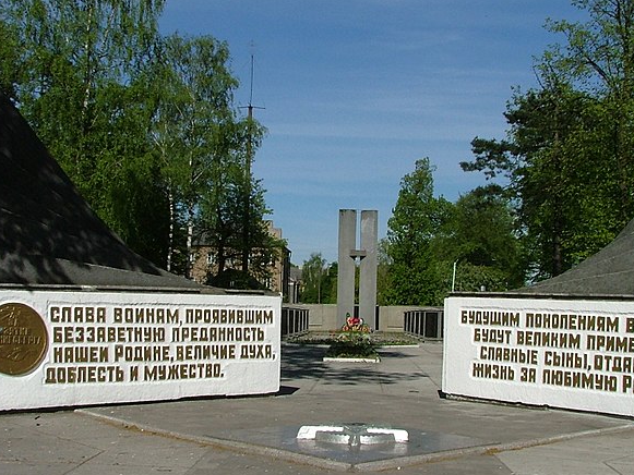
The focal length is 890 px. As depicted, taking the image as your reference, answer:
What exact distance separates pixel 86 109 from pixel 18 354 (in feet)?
75.0

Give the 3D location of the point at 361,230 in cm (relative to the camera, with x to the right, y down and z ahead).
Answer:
(200, -31, 3955)

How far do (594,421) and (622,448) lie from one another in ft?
6.86

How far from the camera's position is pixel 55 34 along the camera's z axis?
34.8m

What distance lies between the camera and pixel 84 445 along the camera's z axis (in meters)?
10.2

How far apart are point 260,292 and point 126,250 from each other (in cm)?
286

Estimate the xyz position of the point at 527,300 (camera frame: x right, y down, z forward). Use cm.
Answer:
(334, 99, 1390)

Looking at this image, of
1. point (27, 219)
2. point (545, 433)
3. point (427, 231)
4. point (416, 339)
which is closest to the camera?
point (545, 433)

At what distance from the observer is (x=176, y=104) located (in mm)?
39158

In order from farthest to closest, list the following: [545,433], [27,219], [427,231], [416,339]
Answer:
[427,231] > [416,339] > [27,219] > [545,433]

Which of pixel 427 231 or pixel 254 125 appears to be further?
pixel 427 231

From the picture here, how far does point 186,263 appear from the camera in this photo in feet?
138

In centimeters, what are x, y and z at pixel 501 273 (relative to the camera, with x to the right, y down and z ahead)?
(1494, 296, 7115)

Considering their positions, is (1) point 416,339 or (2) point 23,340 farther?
(1) point 416,339

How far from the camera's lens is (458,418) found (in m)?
12.7

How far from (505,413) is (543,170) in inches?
1062

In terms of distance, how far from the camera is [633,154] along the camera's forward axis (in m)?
27.5

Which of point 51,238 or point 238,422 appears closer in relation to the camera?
point 238,422

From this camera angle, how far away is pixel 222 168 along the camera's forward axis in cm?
4144

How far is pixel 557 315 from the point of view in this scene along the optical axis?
44.2ft

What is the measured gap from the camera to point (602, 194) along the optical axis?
94.6ft

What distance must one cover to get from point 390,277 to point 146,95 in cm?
2576

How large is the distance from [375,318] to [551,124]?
13329 mm
